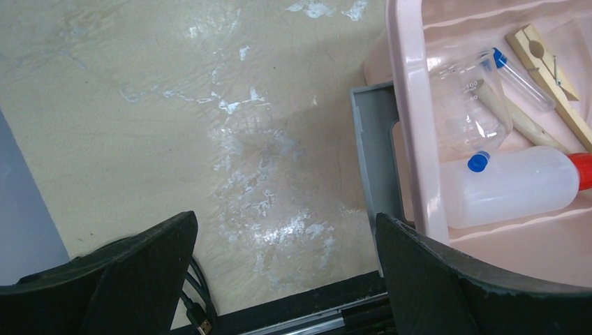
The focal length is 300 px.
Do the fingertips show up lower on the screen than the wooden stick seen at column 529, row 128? Yes.
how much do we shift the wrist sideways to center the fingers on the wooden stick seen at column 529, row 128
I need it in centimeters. Right by 22.3 centimeters.
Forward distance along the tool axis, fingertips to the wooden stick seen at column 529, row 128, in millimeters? 135 millimeters.
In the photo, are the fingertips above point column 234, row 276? Yes.
